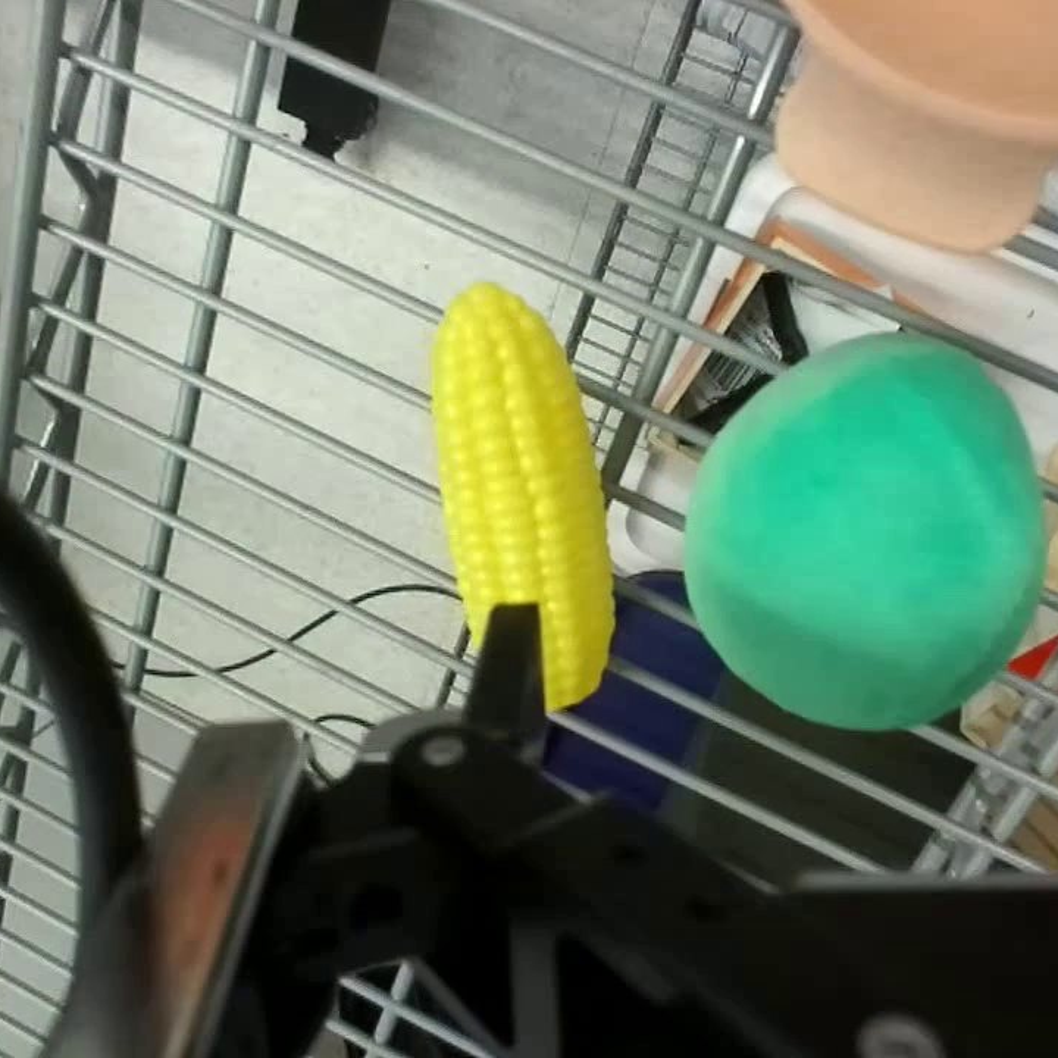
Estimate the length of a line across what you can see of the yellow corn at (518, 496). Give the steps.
Real span ≈ 3.3 cm
Edges: (440, 506), (602, 486)
Span in pixels = sqrt((602 - 440)^2 + (506 - 486)^2) = 163 px
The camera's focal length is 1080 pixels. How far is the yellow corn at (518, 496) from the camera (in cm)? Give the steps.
Distance = focal length * real span / span in pixels = 1080 * 3.3 / 163 = 21.9 cm
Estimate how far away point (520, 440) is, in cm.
20.7
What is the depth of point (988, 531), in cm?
19.2
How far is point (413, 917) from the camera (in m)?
0.113
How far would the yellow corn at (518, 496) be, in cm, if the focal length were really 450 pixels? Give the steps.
Distance = focal length * real span / span in pixels = 450 * 3.3 / 163 = 9.1 cm
